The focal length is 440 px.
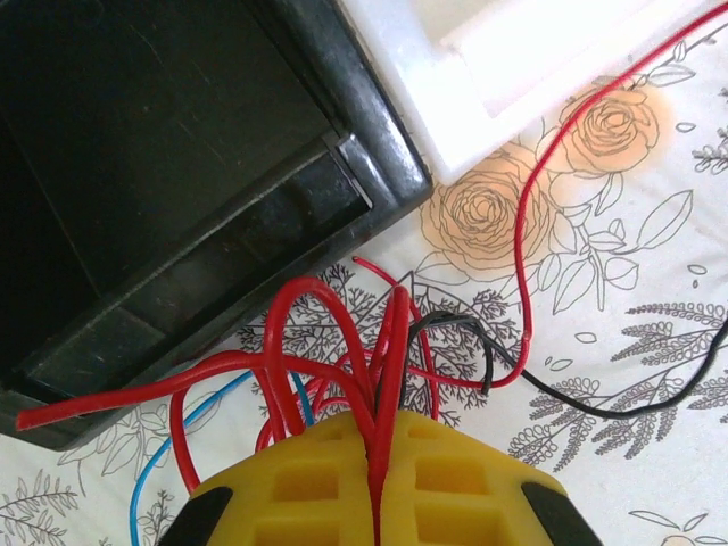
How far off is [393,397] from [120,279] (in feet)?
0.384

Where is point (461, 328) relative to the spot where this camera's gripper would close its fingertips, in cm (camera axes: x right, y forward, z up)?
(2.5, 3.6, 1.8)

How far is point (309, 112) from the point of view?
142 millimetres

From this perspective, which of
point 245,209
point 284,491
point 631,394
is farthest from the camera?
point 631,394

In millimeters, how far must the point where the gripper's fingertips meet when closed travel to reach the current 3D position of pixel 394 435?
15

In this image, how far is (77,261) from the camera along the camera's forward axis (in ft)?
0.494

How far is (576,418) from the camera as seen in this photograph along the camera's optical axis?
12.1cm

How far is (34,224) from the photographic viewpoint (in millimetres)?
144

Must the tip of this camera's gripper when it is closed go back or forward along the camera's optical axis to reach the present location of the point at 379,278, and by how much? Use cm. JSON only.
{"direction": "forward", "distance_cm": 4.2}

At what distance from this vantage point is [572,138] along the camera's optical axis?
0.129 meters

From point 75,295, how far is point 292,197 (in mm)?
91

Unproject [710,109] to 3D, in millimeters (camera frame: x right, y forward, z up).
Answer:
(96, 123, 46)

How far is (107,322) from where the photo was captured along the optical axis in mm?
103

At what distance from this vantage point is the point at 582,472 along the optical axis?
0.120m

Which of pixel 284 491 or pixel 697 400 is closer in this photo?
pixel 284 491

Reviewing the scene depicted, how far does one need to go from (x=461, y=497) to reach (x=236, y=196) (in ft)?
0.241

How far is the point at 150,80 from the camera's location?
154mm

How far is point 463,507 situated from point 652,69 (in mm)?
133

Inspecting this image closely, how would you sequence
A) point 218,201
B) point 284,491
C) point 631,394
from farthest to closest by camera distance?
point 218,201 > point 631,394 > point 284,491

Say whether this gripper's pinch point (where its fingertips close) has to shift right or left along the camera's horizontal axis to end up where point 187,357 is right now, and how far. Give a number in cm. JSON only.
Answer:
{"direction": "left", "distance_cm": 4.8}

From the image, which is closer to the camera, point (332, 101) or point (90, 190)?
point (332, 101)

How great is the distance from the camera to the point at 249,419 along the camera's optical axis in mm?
139

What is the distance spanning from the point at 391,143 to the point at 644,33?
62mm

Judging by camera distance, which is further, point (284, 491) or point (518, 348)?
point (518, 348)

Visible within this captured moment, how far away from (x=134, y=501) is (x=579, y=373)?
0.472 ft

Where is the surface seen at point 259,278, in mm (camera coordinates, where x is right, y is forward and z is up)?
(-26, 107, -1)

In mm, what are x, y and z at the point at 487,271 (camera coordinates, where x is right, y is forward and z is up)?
(35, 130, 1)
